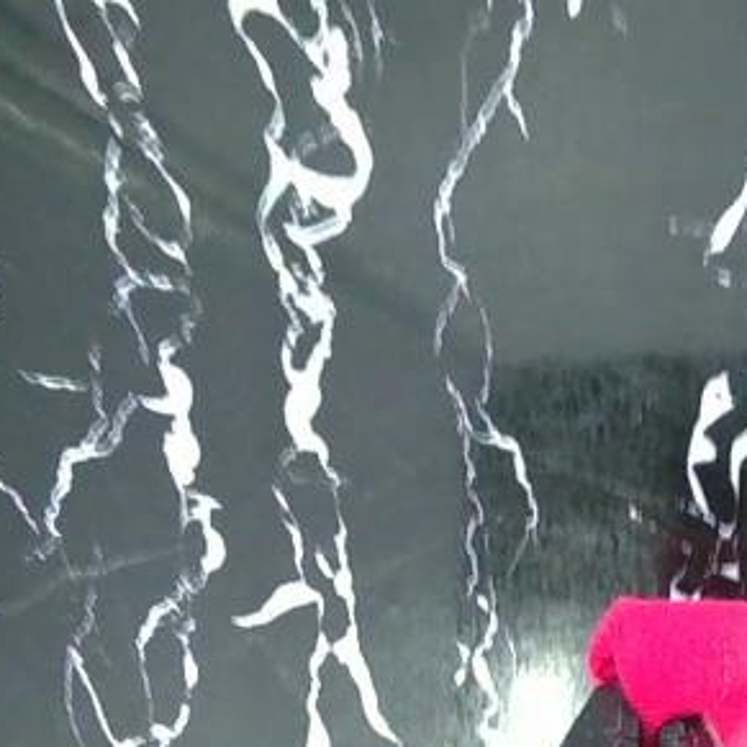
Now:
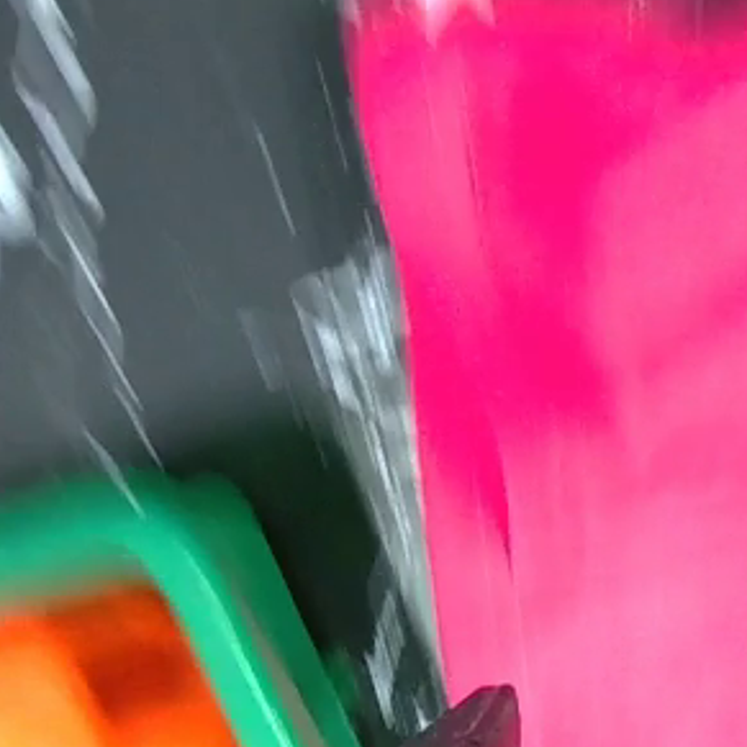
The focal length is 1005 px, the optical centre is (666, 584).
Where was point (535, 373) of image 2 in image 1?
out of view
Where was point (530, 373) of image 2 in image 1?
out of view
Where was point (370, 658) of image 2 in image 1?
out of view
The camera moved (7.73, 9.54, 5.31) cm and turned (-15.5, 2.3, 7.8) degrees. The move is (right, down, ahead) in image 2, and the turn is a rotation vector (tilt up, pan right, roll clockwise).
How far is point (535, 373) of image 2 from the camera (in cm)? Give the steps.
Match in image 1: out of view, so can't triangulate
Depth ≈ 23.7 cm
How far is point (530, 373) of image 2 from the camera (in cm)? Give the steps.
Match in image 1: out of view, so can't triangulate
Depth ≈ 23.7 cm
